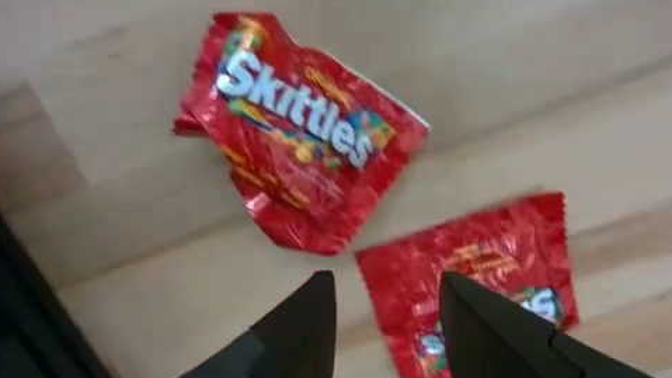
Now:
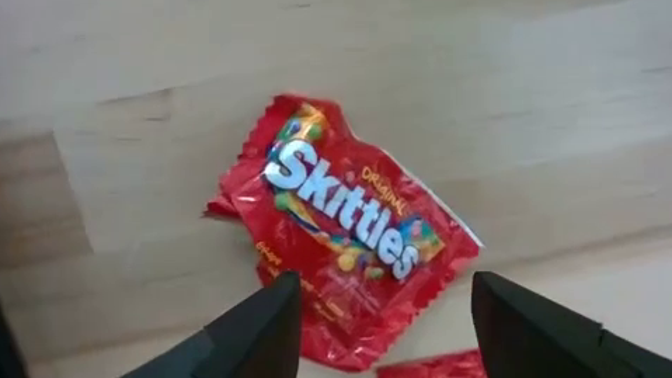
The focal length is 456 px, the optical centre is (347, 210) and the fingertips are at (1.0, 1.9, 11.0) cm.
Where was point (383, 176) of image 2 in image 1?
[327, 75]
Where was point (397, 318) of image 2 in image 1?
[362, 202]
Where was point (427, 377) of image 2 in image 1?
[401, 255]
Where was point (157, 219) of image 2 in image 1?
[136, 146]
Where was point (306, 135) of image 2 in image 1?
[248, 46]
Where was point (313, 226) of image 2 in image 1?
[267, 125]
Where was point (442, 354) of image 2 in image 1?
[411, 232]
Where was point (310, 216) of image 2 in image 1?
[263, 117]
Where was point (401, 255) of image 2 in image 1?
[355, 144]
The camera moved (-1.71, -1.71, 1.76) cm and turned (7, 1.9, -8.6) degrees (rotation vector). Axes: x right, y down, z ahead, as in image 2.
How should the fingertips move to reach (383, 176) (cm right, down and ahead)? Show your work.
Match in image 1: (327, 75)
Lens distortion: small
Corrected for the turn = (327, 75) rotated by (-7, -1.9, 8.6) degrees = (328, 131)
Shift in x = 328 - 383 = -55 px
Pixels from centre = 328 - 347 = -19 px
Depth = (focal length * move right - pixels from centre * move ahead) / shift = (456 * (-1.71) - (-19) * 1.76) / (-55) = (-779.76 - (-33.44)) / (-55) = -746.32 / (-55) = 13.6 cm
Right of the camera = (x - centre x) * depth / focal length = (383 - 347) * 13.6 / 456 = 1.1 cm
Down from the camera = (y - centre y) * depth / focal length = (176 - 210) * 13.6 / 456 = -1.0 cm
From the fingertips = (right, down, depth) - fingertips = (1.1, -1.0, 13.6) - (1.0, 1.9, 11.0) = (0.1, -2.9, 2.6) cm
If I closed now, would that point be between the fingertips? no
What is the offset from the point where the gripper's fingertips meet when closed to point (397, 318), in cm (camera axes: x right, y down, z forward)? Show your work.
Match in image 1: (362, 202)
Lens distortion: small
Corrected for the turn = (362, 202) rotated by (-7, -1.9, 8.6) degrees = (344, 259)
Shift in y = 259 - 318 = -59 px
Pixels from centre = 259 - 210 = 49 px
Depth = (focal length * move down - pixels from centre * move ahead) / shift = (456 * (-1.71) - 49 * 1.76) / (-59) = (-779.76 - 86.24) / (-59) = -866 / (-59) = 14.7 cm
Right of the camera = (x - centre x) * depth / focal length = (397 - 347) * 14.7 / 456 = 1.6 cm
Down from the camera = (y - centre y) * depth / focal length = (318 - 210) * 14.7 / 456 = 3.5 cm
From the fingertips = (right, down, depth) - fingertips = (1.6, 3.5, 14.7) - (1.0, 1.9, 11.0) = (0.6, 1.6, 3.7) cm
If I closed now, would that point be between the fingertips? no
